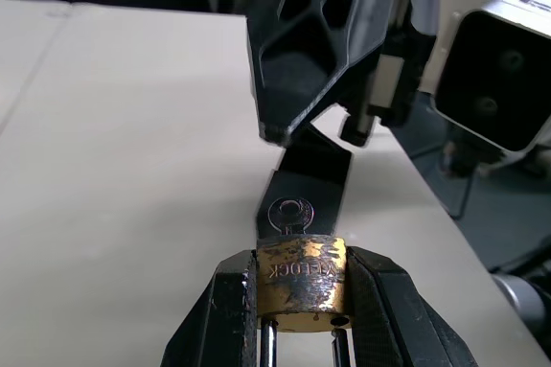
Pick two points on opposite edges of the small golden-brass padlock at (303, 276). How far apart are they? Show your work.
Actual size ≈ 2.5 cm
Endpoints: (303, 235), (303, 332)
Apparent size = 332 - 235 = 97 px
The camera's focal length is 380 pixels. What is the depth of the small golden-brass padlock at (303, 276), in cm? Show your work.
Distance from the camera = focal length * actual size / apparent size = 380 * 2.5 / 97 = 9.8 cm
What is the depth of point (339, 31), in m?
0.087
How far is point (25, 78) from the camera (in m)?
0.383
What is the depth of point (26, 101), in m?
0.355
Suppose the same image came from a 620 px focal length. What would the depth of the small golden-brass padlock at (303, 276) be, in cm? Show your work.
Distance from the camera = focal length * actual size / apparent size = 620 * 2.5 / 97 = 16.0 cm
